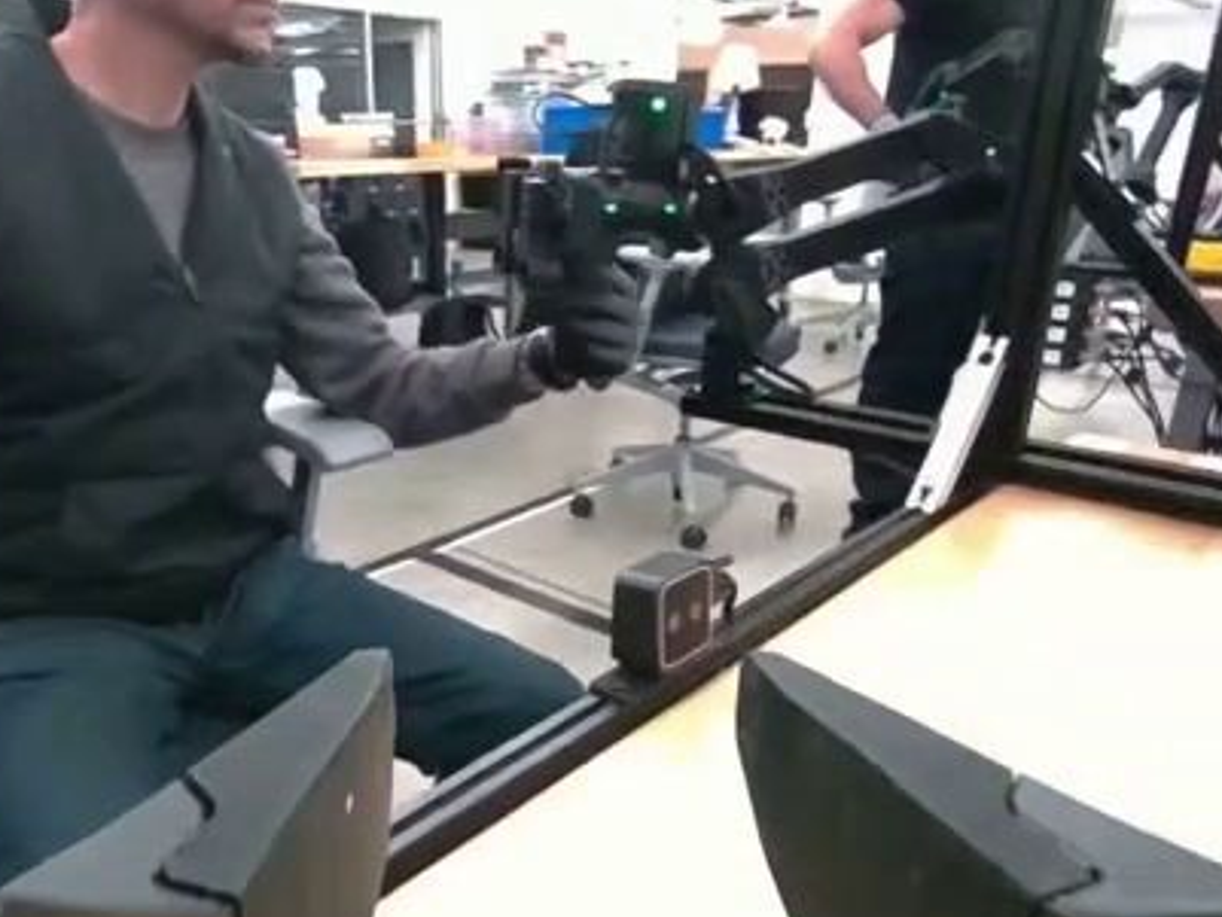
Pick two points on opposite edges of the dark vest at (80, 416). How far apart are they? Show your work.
Physical span ≈ 34.0 cm
Opposite edges: (73, 614), (93, 118)
Span in the image = sqrt((93 - 73)^2 + (614 - 118)^2) = 496 px
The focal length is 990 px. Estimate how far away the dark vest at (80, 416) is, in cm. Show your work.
Distance = focal length * physical span / span in the image = 990 * 34.0 / 496 = 67.9 cm
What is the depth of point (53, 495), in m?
0.685
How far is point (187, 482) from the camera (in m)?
0.731
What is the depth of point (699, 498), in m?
3.269
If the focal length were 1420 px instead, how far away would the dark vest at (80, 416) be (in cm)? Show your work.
Distance = focal length * physical span / span in the image = 1420 * 34.0 / 496 = 97.3 cm
